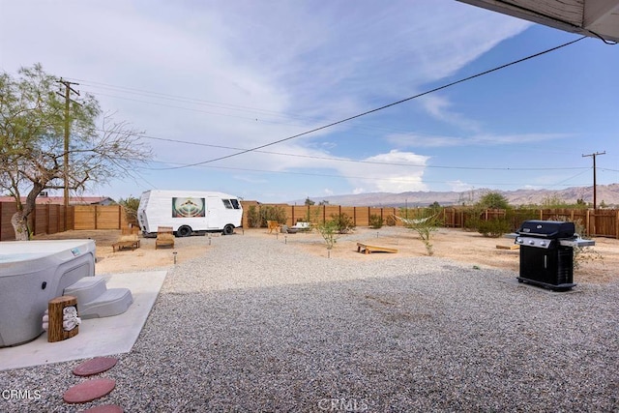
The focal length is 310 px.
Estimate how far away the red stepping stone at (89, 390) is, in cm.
219.7
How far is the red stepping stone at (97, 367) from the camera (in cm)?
255.7
